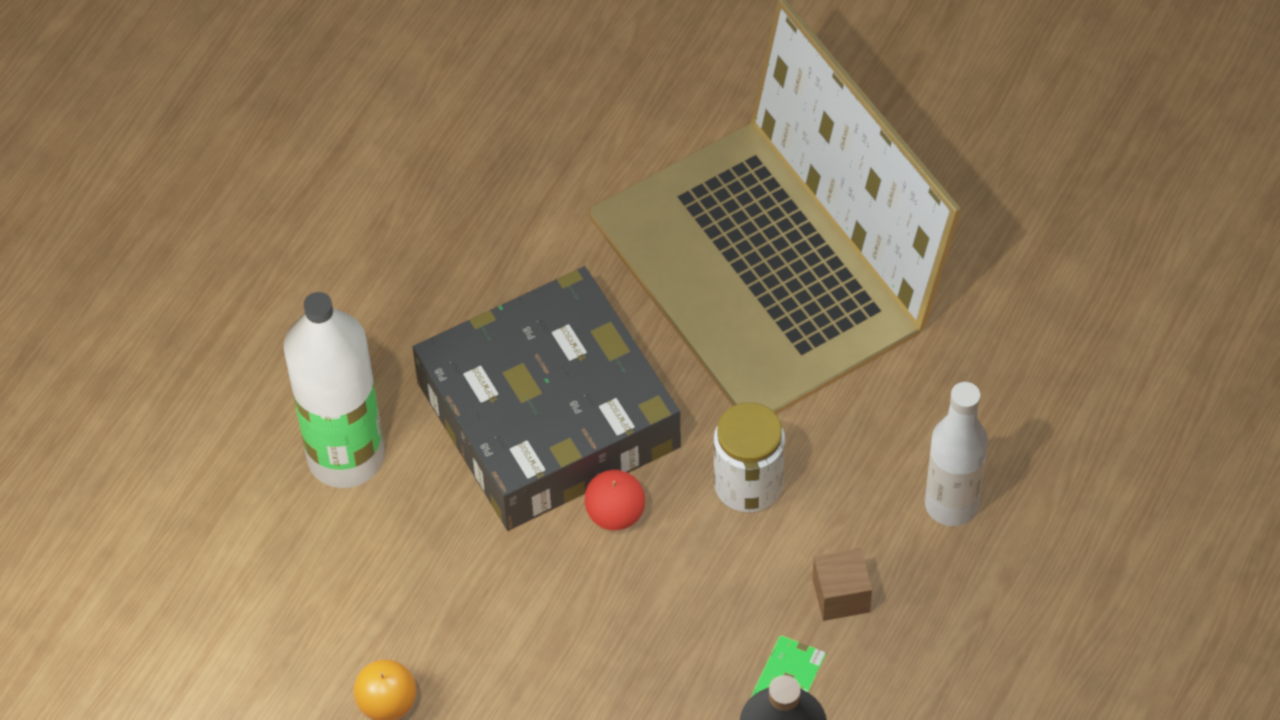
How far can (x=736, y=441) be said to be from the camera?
3.581 metres

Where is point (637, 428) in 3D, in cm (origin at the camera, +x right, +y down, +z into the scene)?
(-0.3, 7.5, 363.9)

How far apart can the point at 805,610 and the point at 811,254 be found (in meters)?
0.459

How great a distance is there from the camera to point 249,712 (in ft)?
11.658

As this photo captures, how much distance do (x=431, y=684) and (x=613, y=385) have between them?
0.390 metres

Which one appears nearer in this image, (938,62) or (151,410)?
(151,410)

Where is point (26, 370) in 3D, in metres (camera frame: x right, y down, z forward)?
(-0.703, 0.012, 3.789)

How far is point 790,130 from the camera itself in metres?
3.865

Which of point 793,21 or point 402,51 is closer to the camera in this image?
point 793,21

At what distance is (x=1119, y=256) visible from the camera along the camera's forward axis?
3.845 metres

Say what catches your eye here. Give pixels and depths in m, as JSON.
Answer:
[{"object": "cube", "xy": [842, 584], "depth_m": 3.563}, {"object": "bottle", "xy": [957, 460], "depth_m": 3.540}]

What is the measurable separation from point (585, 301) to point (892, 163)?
1.241 ft

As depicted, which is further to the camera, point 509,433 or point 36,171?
point 36,171

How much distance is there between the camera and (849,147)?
12.336ft

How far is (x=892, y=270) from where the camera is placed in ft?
12.410

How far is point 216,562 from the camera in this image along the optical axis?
3.652 metres

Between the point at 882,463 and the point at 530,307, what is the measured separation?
17.04 inches

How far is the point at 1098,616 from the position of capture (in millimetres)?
3596
